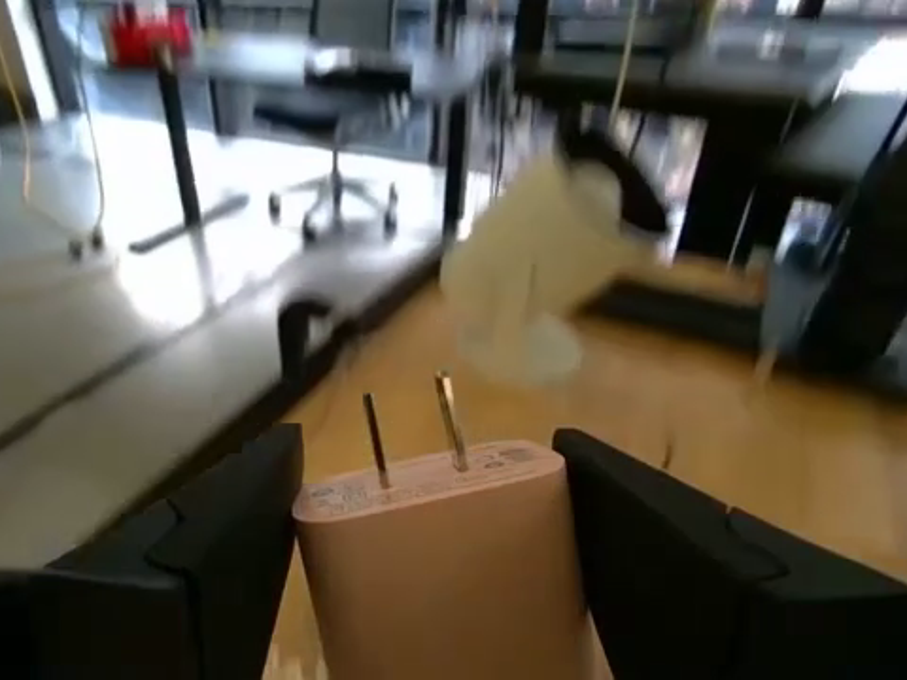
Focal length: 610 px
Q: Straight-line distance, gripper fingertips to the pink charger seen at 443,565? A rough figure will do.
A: 3 centimeters
